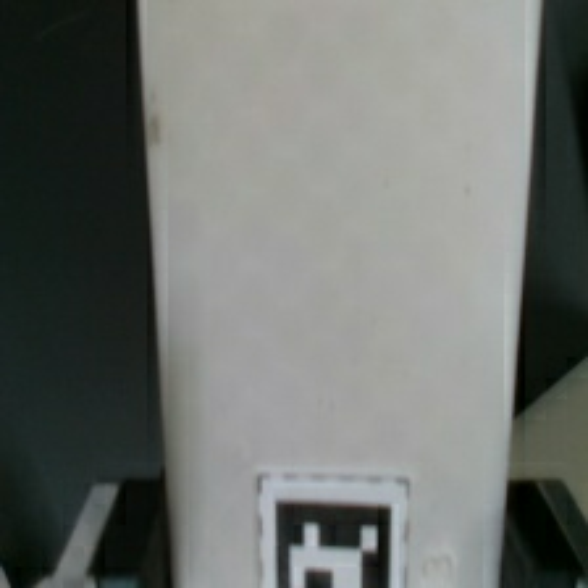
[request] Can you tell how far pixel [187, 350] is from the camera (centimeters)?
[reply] ~7.0 cm
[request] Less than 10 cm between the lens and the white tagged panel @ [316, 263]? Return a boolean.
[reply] True
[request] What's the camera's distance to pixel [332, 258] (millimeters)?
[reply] ~67 mm
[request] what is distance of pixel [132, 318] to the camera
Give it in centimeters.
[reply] ~21.1 cm
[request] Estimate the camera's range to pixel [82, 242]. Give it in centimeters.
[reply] ~20.5 cm
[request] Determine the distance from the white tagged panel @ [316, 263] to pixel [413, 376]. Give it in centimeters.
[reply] ~1.9 cm
